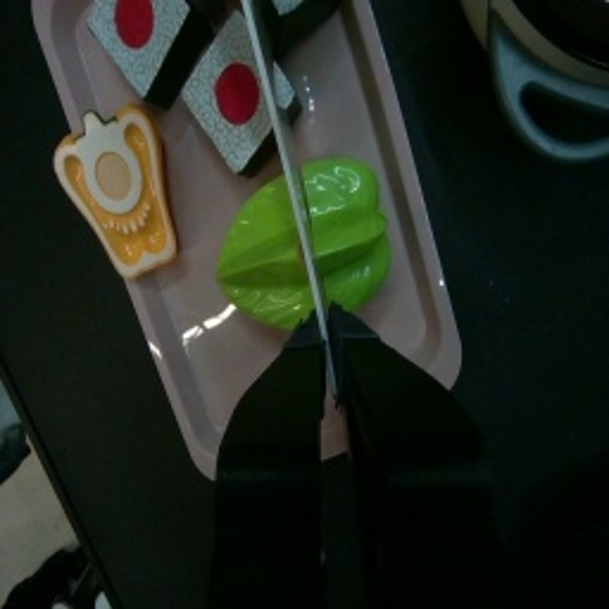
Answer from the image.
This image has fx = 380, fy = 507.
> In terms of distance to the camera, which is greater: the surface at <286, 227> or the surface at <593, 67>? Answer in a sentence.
The more distant is the surface at <286, 227>.
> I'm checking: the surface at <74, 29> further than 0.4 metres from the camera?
no
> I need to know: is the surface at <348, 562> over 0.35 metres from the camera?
no
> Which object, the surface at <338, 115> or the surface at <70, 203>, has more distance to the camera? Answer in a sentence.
The surface at <70, 203>, it's more distant.
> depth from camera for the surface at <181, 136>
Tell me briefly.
Maybe 0.214 metres.
